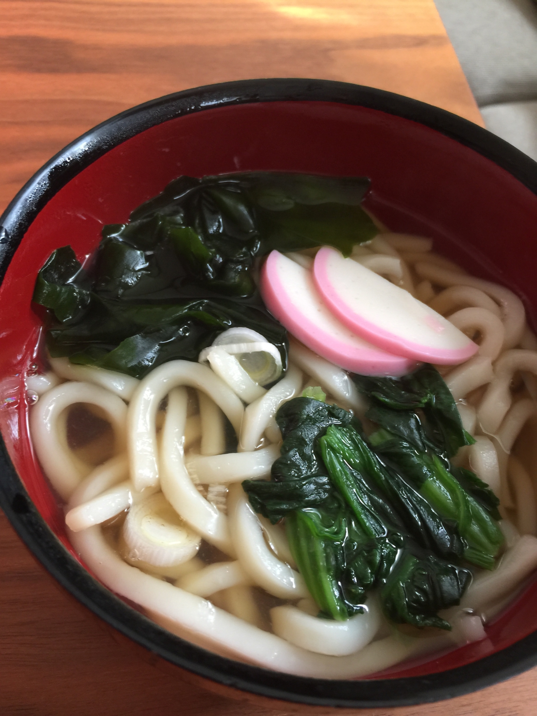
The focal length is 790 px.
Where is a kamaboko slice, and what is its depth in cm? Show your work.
Pixel: (387, 312)
Endpoints: (314, 267), (466, 359)
Size in pixels = √((466 - 314)² + (359 - 267)²) = 178 px
True size ≈ 5.1 cm
Distance from the camera = focal length × true size / size in pixels = 790 × 5.1 / 178 = 22.6 cm
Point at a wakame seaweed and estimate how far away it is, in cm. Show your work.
Pixel: (190, 266)
Endpoints: (47, 335), (368, 180)
Size in pixels = √((368 - 47)² + (335 - 180)²) = 356 px
True size ≈ 10.5 cm
Distance from the camera = focal length × true size / size in pixels = 790 × 10.5 / 356 = 23.3 cm
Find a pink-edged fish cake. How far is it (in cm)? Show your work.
Pixel: (320, 320)
Endpoints: (261, 270), (397, 375)
Size in pixels = √((397 - 261)² + (375 - 270)²) = 172 px
True size ≈ 4.9 cm
Distance from the camera = focal length × true size / size in pixels = 790 × 4.9 / 172 = 22.5 cm
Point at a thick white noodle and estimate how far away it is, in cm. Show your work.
Pixel: (230, 627)
Endpoints: (69, 537), (434, 648)
Size in pixels = √((434 - 69)² + (648 - 537)²) = 382 px
True size ≈ 9.0 cm
Distance from the camera = focal length × true size / size in pixels = 790 × 9.0 / 382 = 18.6 cm
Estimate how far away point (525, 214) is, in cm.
22.3
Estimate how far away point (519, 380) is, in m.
0.234
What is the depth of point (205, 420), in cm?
22.2
